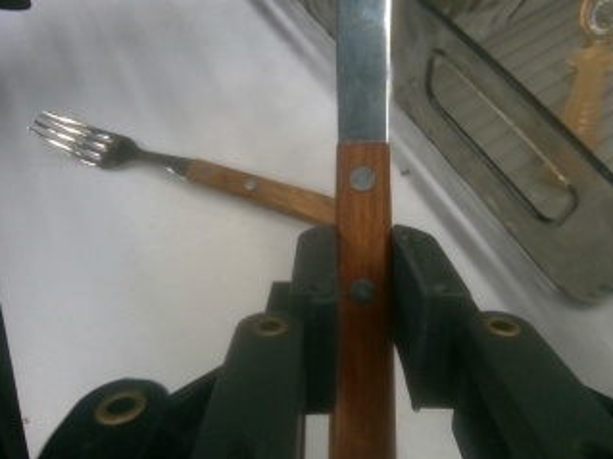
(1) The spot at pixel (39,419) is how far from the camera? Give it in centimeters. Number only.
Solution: 19.8
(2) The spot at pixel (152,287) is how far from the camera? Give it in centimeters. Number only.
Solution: 21.5
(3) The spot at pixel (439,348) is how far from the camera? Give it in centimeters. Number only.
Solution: 7.0
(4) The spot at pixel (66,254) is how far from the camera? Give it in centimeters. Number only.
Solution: 23.1
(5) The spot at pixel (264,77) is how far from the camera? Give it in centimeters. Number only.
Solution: 25.8
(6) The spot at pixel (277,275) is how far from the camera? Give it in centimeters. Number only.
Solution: 20.6
